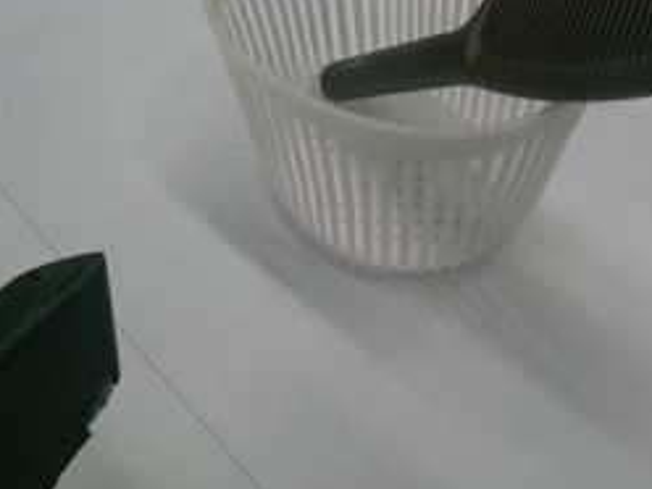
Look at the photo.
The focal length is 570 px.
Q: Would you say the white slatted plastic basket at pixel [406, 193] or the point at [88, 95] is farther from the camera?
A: The more distant is the point at [88, 95].
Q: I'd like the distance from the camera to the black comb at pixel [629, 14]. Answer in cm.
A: Approximately 13.2 centimeters.
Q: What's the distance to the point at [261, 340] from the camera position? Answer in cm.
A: I'd estimate 22.8 centimeters.
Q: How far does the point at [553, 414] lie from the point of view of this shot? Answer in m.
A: That's 0.201 meters.
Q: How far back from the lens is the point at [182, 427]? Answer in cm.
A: I'd estimate 21.3 centimeters.
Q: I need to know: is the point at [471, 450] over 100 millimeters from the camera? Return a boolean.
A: True
